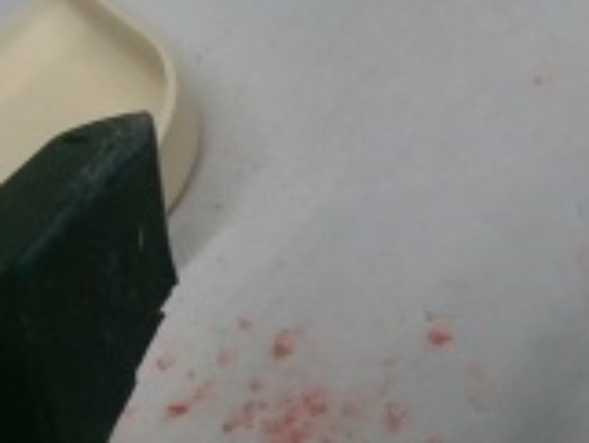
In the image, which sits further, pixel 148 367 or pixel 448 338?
pixel 148 367

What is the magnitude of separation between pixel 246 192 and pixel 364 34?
2.04 inches

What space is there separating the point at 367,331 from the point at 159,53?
85 mm

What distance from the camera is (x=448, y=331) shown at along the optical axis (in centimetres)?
15.5

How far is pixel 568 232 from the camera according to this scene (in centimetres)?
15.6

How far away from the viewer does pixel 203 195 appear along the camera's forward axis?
0.194 meters

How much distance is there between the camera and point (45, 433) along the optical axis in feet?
0.275

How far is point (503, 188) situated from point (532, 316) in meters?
0.030

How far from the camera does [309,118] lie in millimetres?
195

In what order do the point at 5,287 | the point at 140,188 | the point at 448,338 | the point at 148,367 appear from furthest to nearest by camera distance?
the point at 148,367 → the point at 448,338 → the point at 140,188 → the point at 5,287

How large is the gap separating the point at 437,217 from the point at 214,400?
0.060m

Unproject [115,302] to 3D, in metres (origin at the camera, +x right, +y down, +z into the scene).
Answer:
(-0.021, 0.010, 0.099)

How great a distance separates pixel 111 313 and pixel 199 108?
119mm

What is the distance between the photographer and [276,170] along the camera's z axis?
0.190m

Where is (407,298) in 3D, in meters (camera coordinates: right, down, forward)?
(0.023, 0.016, 0.161)

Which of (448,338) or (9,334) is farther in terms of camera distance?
(448,338)

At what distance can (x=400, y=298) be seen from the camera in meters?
0.162

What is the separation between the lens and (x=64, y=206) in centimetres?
8.9

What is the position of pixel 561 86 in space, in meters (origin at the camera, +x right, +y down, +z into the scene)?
(0.061, -0.031, 0.174)

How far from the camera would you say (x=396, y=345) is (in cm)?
15.7

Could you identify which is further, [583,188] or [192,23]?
[192,23]

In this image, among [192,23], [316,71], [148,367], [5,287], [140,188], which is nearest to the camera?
[5,287]

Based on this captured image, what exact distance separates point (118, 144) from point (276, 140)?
9.2 centimetres
